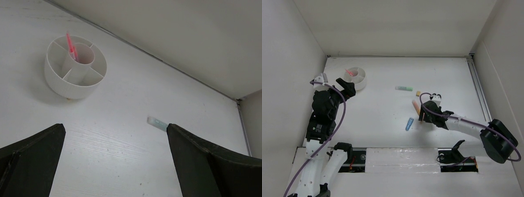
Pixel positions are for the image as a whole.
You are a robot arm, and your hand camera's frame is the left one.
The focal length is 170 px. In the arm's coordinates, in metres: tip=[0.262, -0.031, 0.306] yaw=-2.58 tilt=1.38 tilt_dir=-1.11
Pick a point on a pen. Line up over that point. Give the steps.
Pen: at (71, 46)
Going straight down, the gripper lands at: (59, 169)
Offset right in the picture ≈ -0.032 m, after correcting for the viewing angle (in raw pixels, the point is right of the landing spot)
Offset up in the picture ≈ 0.244 m
Picture right, in the arm's axes = (cos(yaw), sin(yaw)) = (cos(-2.58), sin(-2.58)) = (-0.846, -0.533)
Picture up, in the arm's axes = (-sin(yaw), cos(yaw)) = (0.533, -0.846)
Move = offset right · picture right + offset up · picture up = -0.032 · (-0.846, -0.533) + 0.244 · (0.533, -0.846) = (0.157, -0.189) m
Goal = tip + move = (0.262, -0.031) + (0.157, -0.189) = (0.419, -0.220) m
Distance to move = √(0.157² + (-0.189)²) = 0.246 m
Lined up already (within 0.02 m)? 0.246 ≥ 0.02, so no
